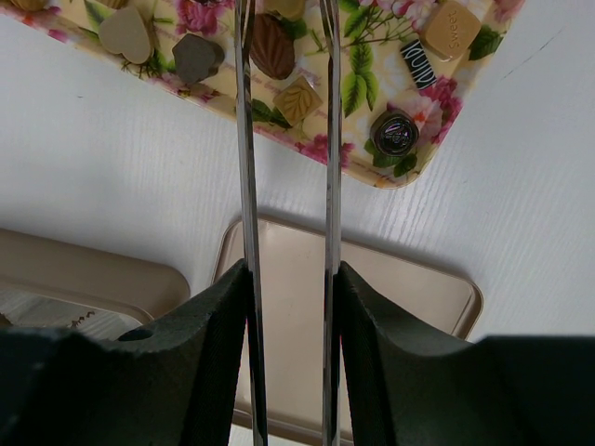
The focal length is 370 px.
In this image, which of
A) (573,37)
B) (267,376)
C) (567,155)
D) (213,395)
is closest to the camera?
(213,395)

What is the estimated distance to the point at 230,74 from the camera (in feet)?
0.70

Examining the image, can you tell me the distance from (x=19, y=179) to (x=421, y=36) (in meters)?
0.28

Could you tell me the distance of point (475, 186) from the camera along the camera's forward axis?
0.23 meters

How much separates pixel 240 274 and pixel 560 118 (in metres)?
0.21

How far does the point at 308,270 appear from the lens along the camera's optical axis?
0.26 m

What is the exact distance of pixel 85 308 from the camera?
9.86 inches

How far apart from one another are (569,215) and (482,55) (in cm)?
12.2

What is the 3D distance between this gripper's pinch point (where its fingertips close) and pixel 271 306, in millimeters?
132

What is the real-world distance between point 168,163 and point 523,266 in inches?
9.86

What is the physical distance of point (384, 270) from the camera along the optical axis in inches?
10.05

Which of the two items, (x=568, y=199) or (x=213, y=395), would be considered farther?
(x=568, y=199)

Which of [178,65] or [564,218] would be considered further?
[564,218]

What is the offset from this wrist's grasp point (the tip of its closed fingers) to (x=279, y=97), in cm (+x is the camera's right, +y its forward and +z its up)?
(-0.8, 5.7, 8.9)

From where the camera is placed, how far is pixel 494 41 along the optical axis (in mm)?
189

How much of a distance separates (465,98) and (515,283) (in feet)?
0.46

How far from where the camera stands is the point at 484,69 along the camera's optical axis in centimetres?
19.3

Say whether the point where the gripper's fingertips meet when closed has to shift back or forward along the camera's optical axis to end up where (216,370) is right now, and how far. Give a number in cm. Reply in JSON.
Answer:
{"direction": "back", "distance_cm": 6.7}

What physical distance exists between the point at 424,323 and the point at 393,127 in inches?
5.75

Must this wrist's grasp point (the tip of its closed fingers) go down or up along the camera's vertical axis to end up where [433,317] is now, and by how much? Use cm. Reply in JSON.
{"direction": "down", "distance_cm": 5.2}

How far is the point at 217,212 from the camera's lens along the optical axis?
24.9 cm

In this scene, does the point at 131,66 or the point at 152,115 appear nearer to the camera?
the point at 131,66

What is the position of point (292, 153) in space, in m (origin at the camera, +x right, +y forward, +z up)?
(-0.004, 0.232, 0.044)

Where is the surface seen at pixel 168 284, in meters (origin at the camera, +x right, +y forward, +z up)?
(-0.087, 0.243, -0.042)

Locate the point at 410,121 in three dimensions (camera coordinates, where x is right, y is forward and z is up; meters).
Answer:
(0.063, 0.205, 0.057)

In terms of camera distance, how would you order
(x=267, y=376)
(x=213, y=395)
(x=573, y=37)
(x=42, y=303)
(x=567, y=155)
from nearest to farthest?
(x=213, y=395)
(x=573, y=37)
(x=567, y=155)
(x=42, y=303)
(x=267, y=376)

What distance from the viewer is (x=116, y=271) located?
240mm
